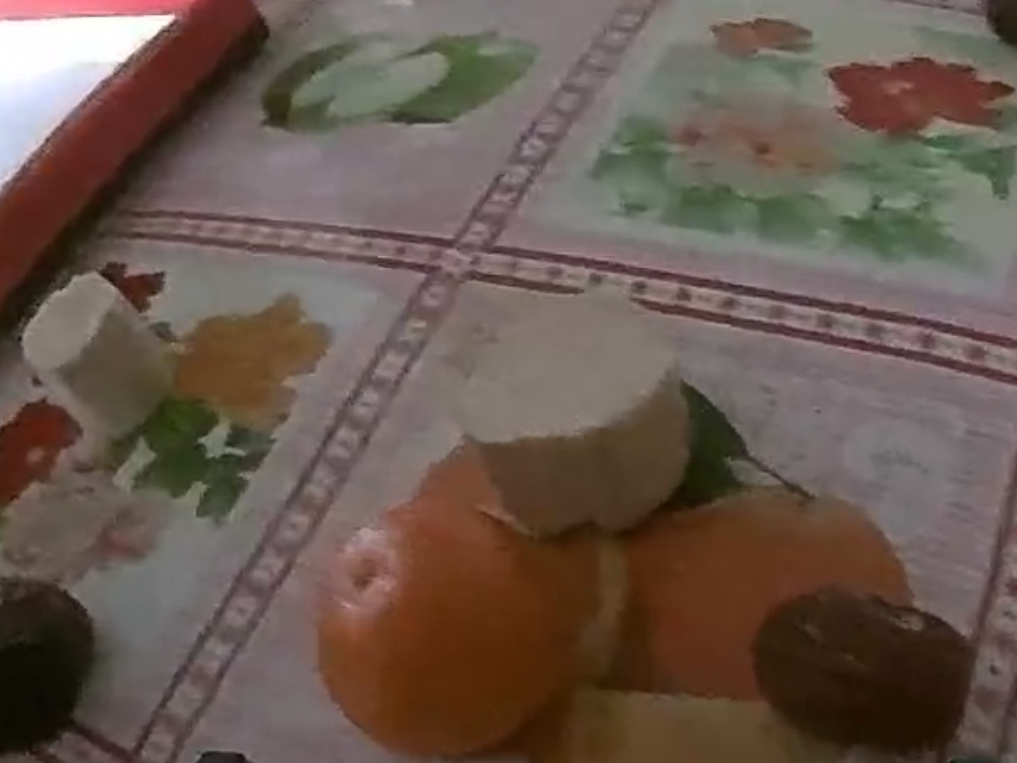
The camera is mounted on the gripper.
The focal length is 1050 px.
Hit the brown fruit located at <844, 665> from its left side, as seen in the image: would it move toward the picture's middle?
[A] no [B] yes
A

Ignoring the half of the frame that the brown fruit located at <844, 665> is missing from, which half remains to look at, left or right?
[A] right [B] left
A

